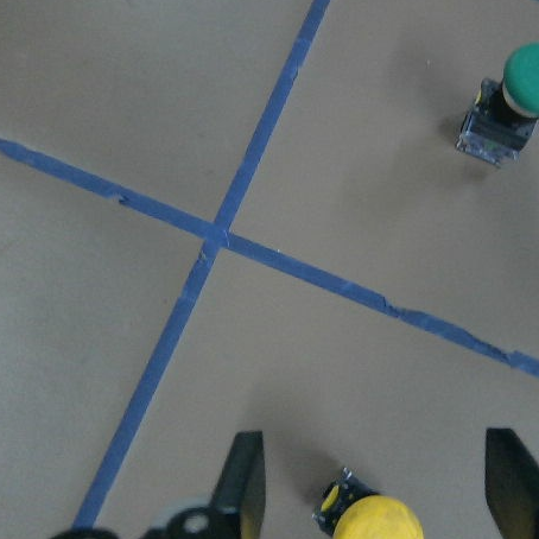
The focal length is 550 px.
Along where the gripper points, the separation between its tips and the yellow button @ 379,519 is 7.6cm.
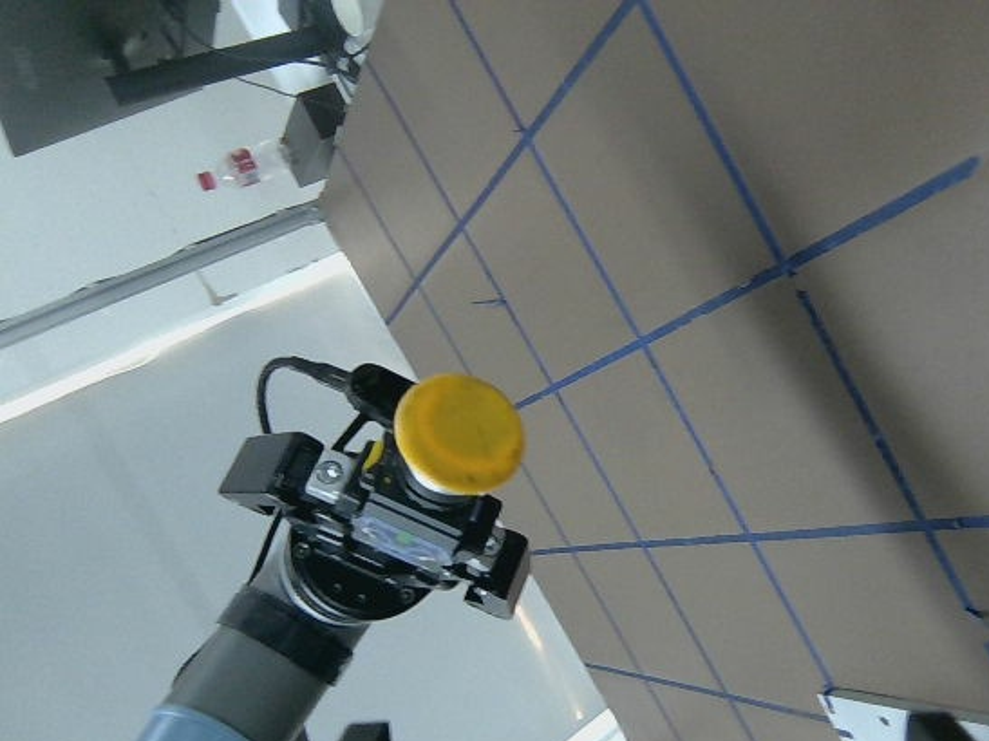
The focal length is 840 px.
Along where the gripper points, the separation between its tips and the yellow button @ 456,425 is 11.7cm.
